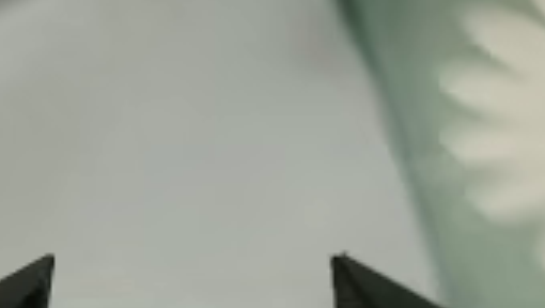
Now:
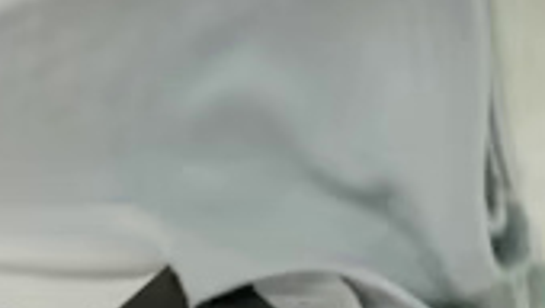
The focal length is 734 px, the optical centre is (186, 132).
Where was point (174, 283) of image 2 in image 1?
on the gripper
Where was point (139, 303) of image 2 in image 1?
on the gripper
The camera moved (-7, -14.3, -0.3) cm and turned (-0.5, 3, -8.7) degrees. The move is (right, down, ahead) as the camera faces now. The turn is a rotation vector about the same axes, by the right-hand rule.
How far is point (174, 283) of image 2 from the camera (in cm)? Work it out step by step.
Same point in image 1: it moves with the camera, so can't triangulate
Estimated depth ≈ 17.4 cm
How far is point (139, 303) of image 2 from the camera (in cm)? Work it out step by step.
Same point in image 1: it moves with the camera, so can't triangulate
Estimated depth ≈ 15.9 cm
